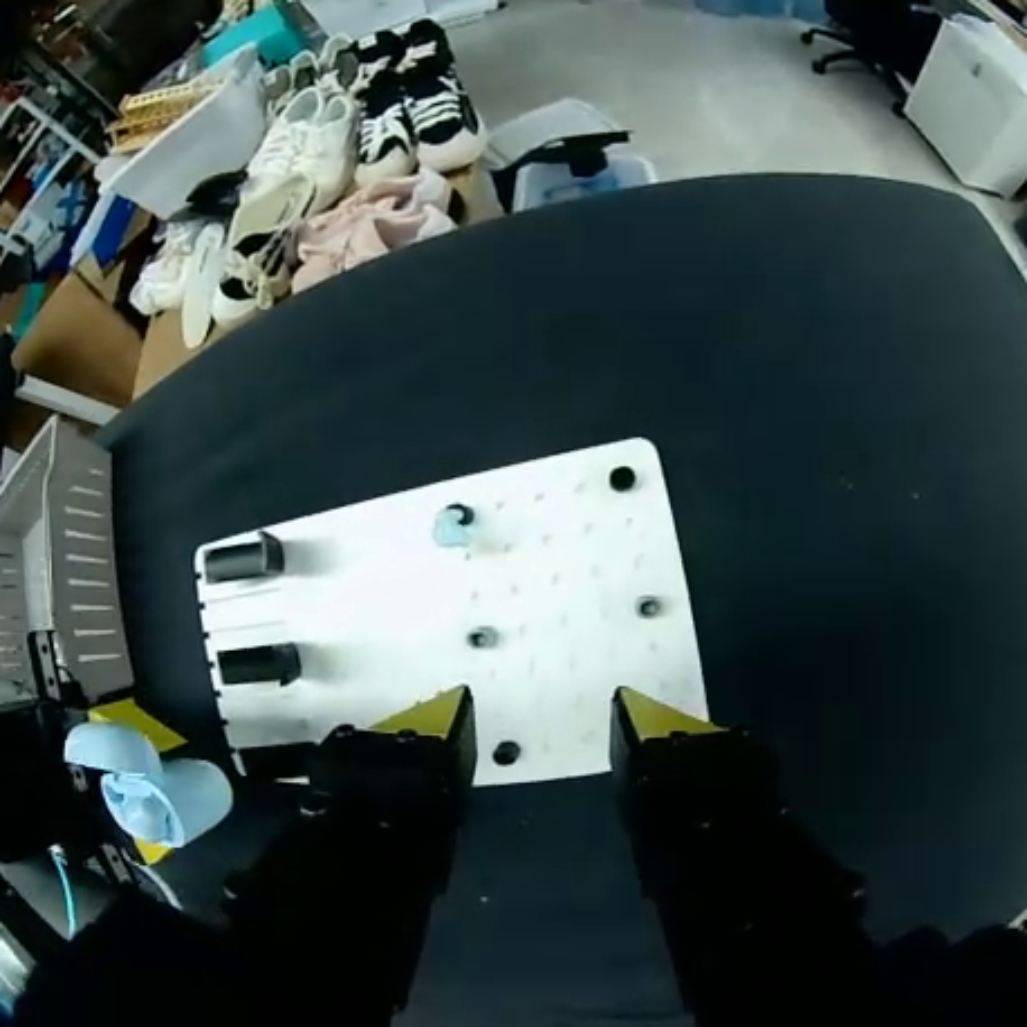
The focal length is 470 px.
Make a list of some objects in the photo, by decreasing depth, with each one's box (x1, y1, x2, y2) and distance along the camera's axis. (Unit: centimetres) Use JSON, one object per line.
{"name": "clear plastic bin", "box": [514, 150, 657, 213], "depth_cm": 89.0}
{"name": "cardboard box", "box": [132, 164, 505, 397], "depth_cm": 61.3}
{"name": "white sneaker", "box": [182, 222, 226, 350], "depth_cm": 57.0}
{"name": "white sneaker", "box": [211, 170, 316, 325], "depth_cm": 52.2}
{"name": "pink shoe", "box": [292, 204, 455, 294], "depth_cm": 46.1}
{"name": "white pegboard", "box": [195, 440, 706, 785], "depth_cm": 22.2}

